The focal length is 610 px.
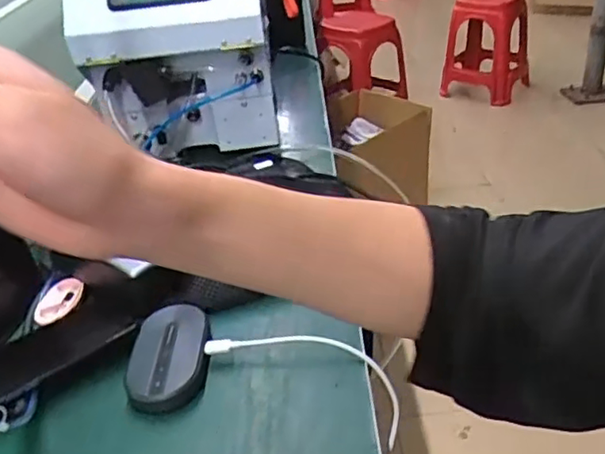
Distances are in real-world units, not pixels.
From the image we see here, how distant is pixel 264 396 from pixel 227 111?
429mm

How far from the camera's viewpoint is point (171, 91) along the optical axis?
0.74 m

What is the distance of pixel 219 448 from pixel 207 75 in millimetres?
452

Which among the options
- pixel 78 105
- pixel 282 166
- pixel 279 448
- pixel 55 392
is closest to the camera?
pixel 78 105

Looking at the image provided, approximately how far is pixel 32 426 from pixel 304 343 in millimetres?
207

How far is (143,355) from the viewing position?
49.4 cm

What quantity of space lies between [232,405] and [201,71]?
420mm

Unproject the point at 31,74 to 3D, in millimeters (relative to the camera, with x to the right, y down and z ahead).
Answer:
(-103, -58, 239)

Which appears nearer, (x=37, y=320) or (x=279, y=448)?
(x=279, y=448)

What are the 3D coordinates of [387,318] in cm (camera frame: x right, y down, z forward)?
(5.2, 5.6, 37.5)

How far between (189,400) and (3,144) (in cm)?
29.6

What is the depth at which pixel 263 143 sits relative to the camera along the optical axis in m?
0.82

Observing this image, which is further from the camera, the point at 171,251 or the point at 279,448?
the point at 279,448

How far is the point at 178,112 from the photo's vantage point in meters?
0.75

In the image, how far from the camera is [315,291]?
346 millimetres

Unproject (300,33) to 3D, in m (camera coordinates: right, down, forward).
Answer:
(-0.004, -0.390, 1.241)

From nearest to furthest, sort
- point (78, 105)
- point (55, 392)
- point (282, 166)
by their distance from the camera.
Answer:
point (78, 105) → point (55, 392) → point (282, 166)

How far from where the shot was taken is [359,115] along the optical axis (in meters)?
2.00

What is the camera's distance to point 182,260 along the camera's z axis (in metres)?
0.30

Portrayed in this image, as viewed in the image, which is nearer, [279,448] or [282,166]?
[279,448]

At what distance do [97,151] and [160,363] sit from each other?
0.28m

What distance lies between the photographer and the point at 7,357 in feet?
1.72

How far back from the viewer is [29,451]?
440 millimetres
